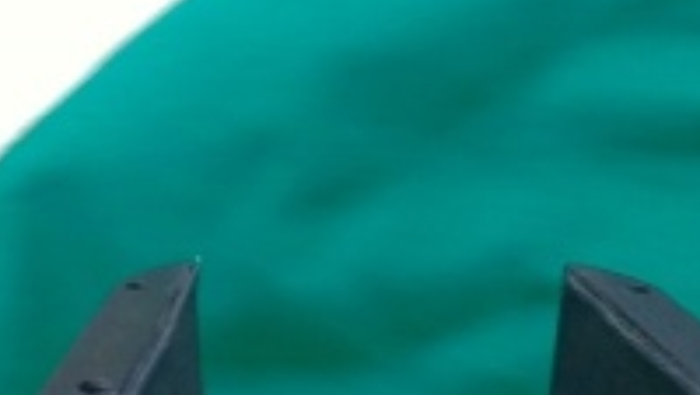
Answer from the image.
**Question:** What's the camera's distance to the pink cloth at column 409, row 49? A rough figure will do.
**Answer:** I can't see the pink cloth here.

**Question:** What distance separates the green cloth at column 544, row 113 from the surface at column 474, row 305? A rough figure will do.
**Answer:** Straight-line distance, the green cloth at column 544, row 113 to the surface at column 474, row 305: 5 centimeters.

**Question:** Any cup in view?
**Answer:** nope

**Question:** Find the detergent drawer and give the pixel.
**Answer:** I can't find the detergent drawer in this picture.

